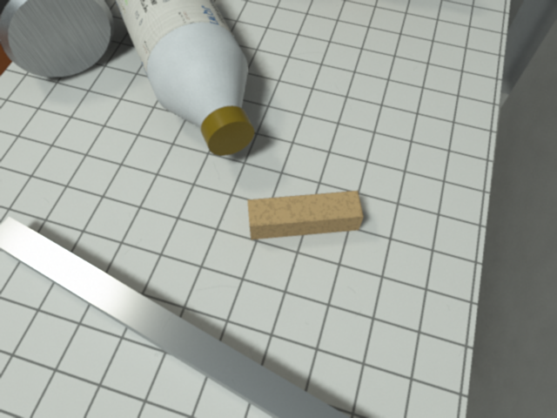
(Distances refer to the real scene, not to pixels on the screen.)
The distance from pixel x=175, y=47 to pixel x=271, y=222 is 11.9 cm.
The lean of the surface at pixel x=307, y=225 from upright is 0 deg.
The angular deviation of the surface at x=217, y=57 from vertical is 55 deg.
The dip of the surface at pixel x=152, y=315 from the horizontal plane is 0 deg.
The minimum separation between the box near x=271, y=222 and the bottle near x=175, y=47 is 3.6 cm.
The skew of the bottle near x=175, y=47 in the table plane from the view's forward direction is 25 deg.
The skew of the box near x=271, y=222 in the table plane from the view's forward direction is 83 deg.
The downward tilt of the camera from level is 61 deg.
